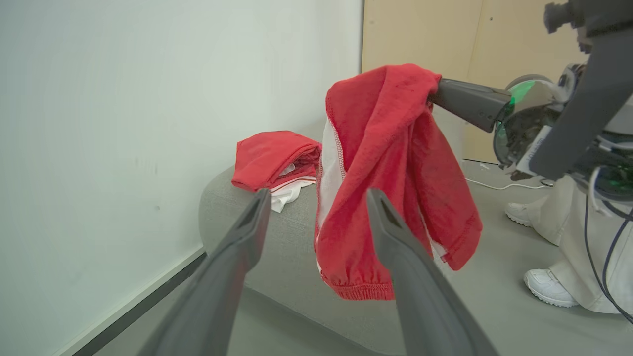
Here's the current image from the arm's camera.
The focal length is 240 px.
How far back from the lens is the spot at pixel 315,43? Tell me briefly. About 104.3 centimetres.
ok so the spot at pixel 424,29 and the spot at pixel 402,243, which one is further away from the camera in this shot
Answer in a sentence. That's the spot at pixel 424,29.
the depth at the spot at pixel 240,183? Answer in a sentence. That's 44.8 centimetres.
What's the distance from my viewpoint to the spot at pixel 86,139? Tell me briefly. 44.1 centimetres, roughly.
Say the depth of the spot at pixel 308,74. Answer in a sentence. The camera is 104.9 centimetres from the spot at pixel 308,74.
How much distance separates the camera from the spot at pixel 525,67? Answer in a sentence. Its depth is about 117.4 centimetres.
